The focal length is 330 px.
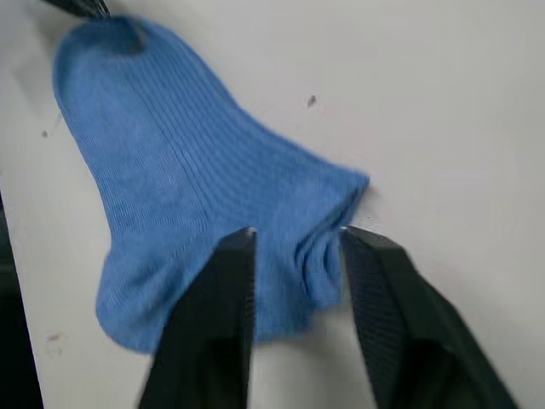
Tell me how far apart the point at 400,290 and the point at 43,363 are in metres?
0.140

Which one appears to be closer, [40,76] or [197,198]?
[197,198]

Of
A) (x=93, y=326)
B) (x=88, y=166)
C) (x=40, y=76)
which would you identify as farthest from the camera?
(x=40, y=76)

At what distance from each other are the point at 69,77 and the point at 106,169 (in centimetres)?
7.8

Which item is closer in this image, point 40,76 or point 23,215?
point 23,215

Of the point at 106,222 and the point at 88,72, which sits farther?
the point at 88,72

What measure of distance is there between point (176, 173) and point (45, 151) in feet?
0.294

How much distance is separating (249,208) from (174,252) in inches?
1.39

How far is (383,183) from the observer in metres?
0.136

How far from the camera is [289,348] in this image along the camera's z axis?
0.106 metres

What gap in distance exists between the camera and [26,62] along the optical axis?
23.2 centimetres

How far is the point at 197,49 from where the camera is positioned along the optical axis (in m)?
0.202

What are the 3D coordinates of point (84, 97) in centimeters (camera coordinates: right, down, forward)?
(-10.8, -6.1, 19.0)

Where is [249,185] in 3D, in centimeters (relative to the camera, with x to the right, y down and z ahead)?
(-1.0, -0.8, 14.4)

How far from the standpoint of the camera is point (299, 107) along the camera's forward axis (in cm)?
16.5

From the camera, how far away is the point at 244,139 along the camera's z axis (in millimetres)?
155

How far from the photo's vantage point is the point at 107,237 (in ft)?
0.496

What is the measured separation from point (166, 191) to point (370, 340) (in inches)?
4.33

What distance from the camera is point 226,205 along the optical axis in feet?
0.465

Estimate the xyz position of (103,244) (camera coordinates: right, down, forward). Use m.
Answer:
(-0.076, 0.019, 0.150)

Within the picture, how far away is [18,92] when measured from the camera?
217 mm

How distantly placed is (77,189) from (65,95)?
6.5 cm

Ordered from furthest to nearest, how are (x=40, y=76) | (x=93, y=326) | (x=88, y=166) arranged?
(x=40, y=76) → (x=88, y=166) → (x=93, y=326)
